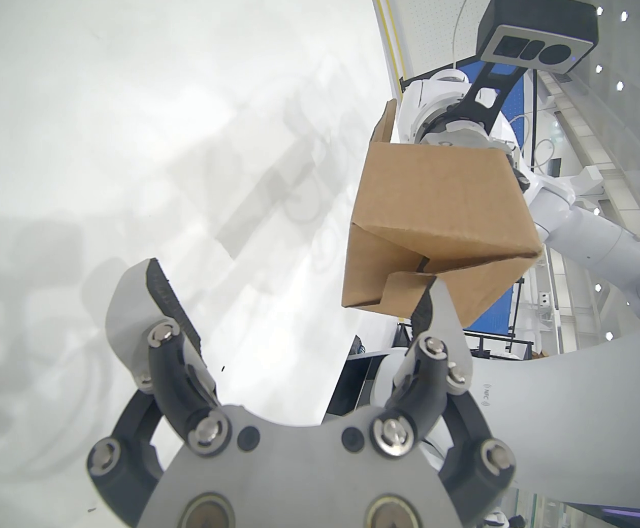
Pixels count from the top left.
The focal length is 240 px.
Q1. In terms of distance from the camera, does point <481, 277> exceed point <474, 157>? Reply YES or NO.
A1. NO

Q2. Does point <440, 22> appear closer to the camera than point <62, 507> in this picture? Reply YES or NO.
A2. NO

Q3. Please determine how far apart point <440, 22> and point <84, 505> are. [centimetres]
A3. 328.6

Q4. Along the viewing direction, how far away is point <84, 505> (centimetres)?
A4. 11.6

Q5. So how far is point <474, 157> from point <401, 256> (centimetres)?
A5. 7.3

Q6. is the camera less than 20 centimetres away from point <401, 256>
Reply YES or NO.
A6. YES

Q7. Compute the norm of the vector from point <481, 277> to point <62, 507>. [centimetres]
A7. 25.9

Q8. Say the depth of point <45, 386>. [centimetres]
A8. 10.7

